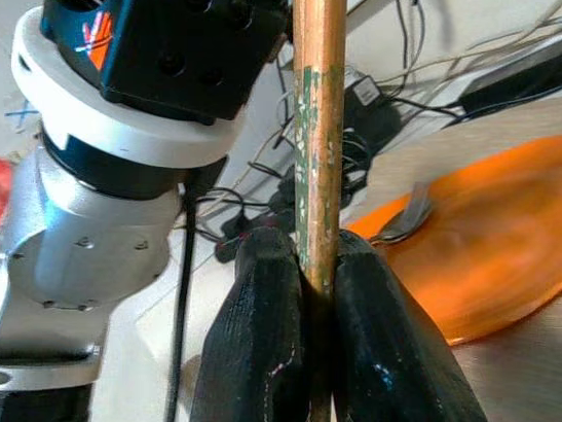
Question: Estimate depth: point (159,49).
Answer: 9.0 centimetres

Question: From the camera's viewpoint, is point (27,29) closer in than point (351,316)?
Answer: No

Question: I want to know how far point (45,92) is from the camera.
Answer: 10.6 centimetres

